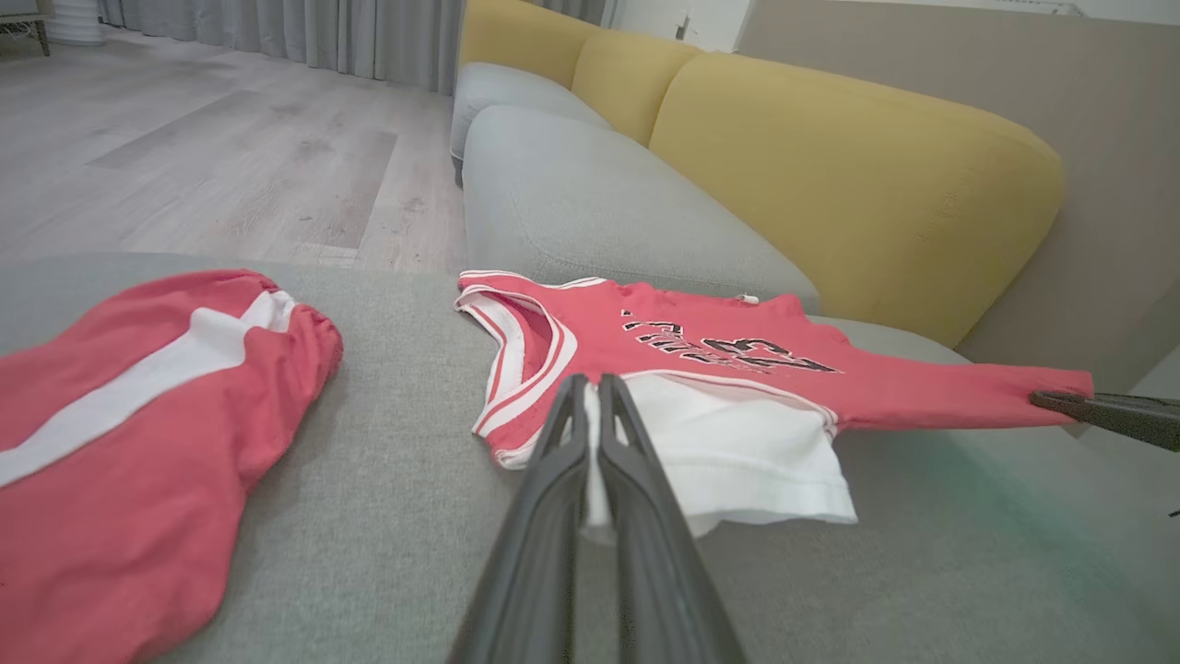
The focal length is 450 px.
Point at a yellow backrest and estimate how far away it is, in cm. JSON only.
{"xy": [890, 183], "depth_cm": 73.6}
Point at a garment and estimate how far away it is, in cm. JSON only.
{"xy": [153, 404], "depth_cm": 18.0}
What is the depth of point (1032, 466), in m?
0.401
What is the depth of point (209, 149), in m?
1.365
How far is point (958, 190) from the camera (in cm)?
66.3
